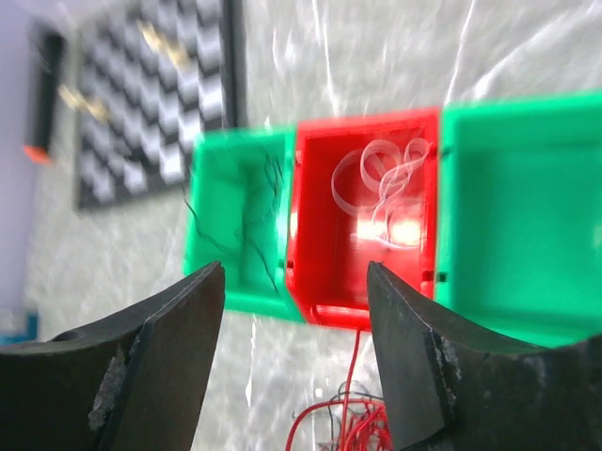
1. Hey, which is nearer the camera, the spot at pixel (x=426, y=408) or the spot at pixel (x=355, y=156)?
the spot at pixel (x=426, y=408)
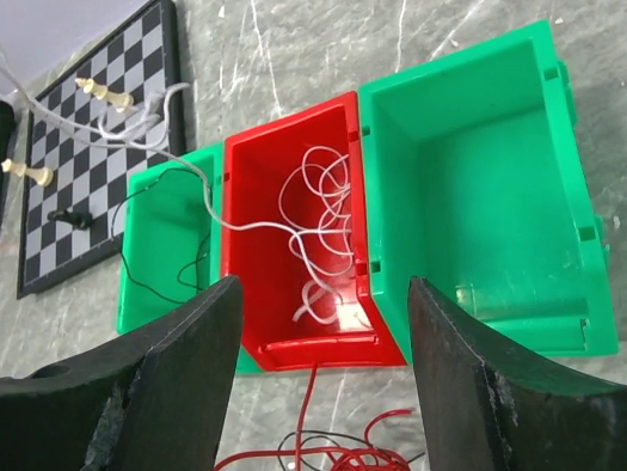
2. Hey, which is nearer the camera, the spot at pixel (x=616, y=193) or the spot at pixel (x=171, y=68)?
the spot at pixel (x=616, y=193)
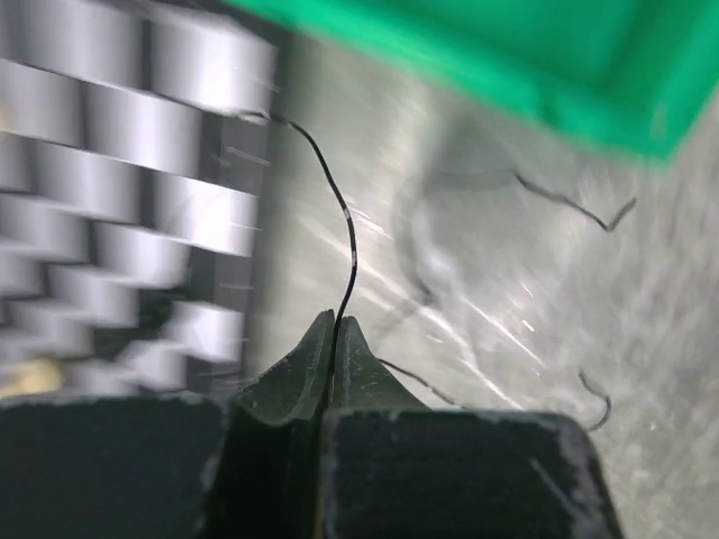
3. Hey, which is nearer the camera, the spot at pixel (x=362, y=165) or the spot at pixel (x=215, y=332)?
the spot at pixel (x=362, y=165)
